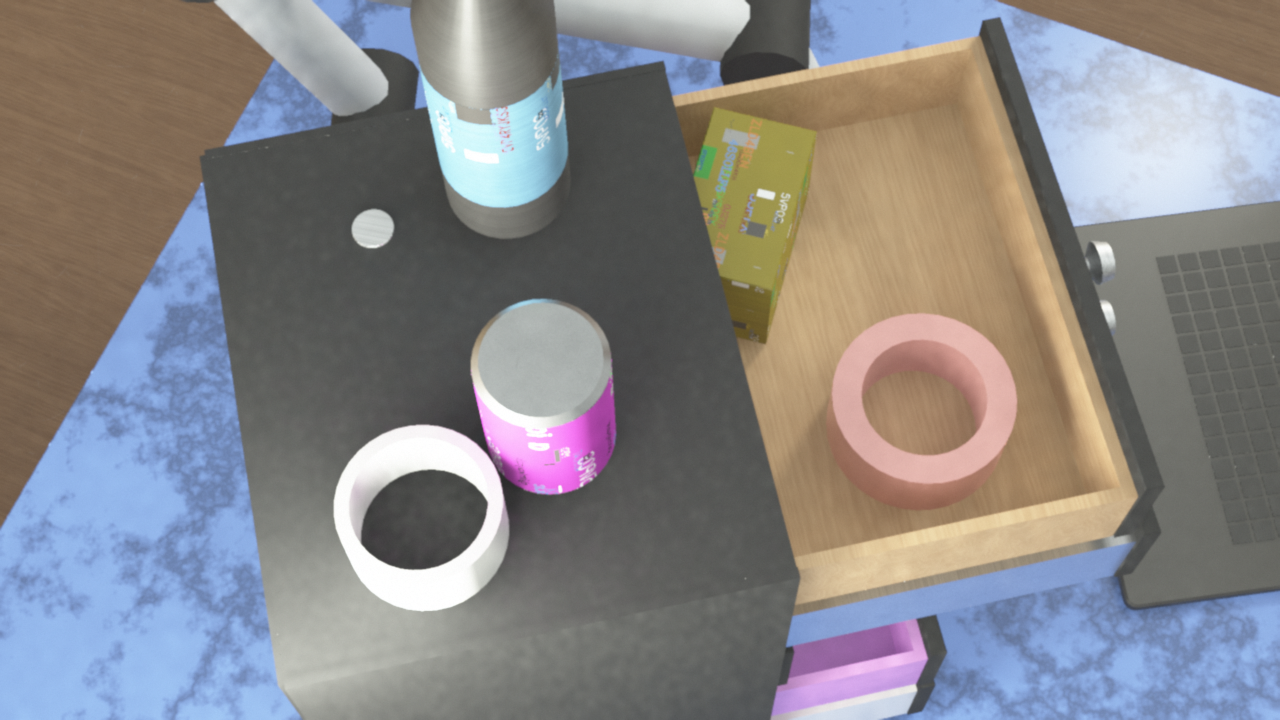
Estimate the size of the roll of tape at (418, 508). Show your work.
True size ≈ 10.1 cm
Edges: (400, 428), (441, 607)
Size in the image = √((441 - 400)² + (607 - 428)²) = 184 px
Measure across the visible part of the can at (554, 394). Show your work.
True size ≈ 7.1 cm
Edges: (480, 411), (612, 381)
Size in the image = √((612 - 480)² + (411 - 381)²) = 135 px
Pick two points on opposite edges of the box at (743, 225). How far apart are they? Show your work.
True size ≈ 5.7 cm
Edges: (704, 216), (794, 238)
Size in the image = √((794 - 704)² + (238 - 216)²) = 93 px
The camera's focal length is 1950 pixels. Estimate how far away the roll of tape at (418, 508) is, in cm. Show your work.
Distance from the camera = focal length · true size / size in the image = 1950 · 10.1 / 184 = 107.0 cm
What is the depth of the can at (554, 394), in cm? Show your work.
Distance from the camera = focal length · true size / size in the image = 1950 · 7.1 / 135 = 102.6 cm
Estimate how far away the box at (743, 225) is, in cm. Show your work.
Distance from the camera = focal length · true size / size in the image = 1950 · 5.7 / 93 = 119.5 cm
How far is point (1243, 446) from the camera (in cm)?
162.0
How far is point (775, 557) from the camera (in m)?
1.095
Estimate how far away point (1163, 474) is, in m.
1.612
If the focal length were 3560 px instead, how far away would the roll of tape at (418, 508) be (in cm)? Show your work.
Distance from the camera = focal length · true size / size in the image = 3560 · 10.1 / 184 = 195.4 cm
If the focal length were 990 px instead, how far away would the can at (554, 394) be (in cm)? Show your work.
Distance from the camera = focal length · true size / size in the image = 990 · 7.1 / 135 = 52.1 cm
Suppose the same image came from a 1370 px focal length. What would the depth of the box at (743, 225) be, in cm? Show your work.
Distance from the camera = focal length · true size / size in the image = 1370 · 5.7 / 93 = 84.0 cm
